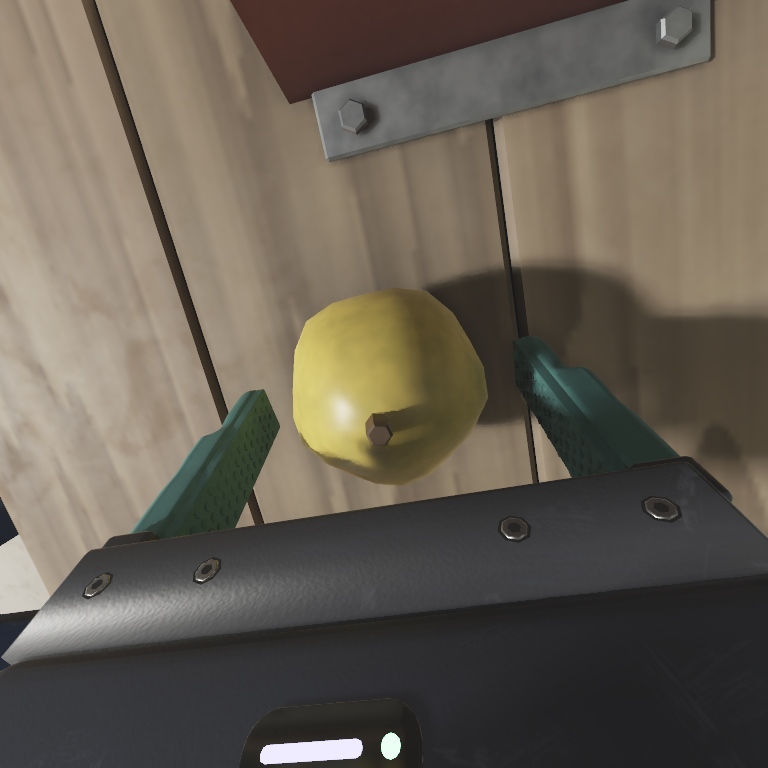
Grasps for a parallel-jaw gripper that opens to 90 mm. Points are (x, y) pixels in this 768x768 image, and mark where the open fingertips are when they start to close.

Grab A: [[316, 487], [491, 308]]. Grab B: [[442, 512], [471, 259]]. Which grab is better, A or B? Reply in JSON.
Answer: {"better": "A", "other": "slips"}

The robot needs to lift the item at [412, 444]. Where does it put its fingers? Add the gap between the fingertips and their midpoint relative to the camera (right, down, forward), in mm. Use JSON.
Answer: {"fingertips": [[381, 496], [395, 264]], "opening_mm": 78, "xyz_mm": [1, 2, 121]}

